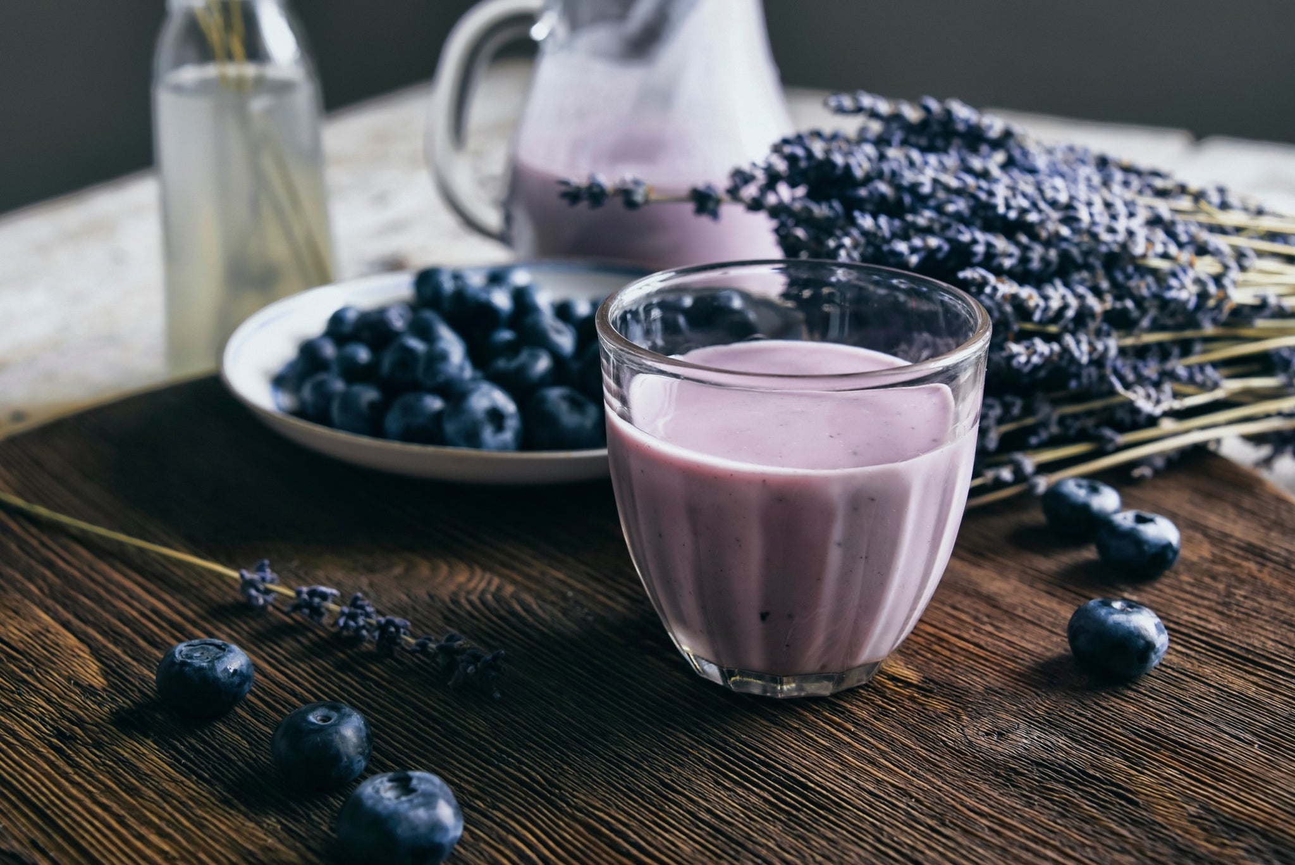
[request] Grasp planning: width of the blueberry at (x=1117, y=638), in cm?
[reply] That'd be about 2.1 cm.
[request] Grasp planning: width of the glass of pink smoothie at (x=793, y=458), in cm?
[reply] That'd be about 8.3 cm.
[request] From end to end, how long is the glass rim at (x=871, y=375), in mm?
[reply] It's about 72 mm long.
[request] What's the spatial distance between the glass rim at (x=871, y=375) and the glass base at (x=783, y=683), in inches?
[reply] 2.8 in
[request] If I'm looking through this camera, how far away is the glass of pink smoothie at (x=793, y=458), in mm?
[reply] Around 339 mm.
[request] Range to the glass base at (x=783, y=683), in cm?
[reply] It's roughly 36.3 cm from the lens.
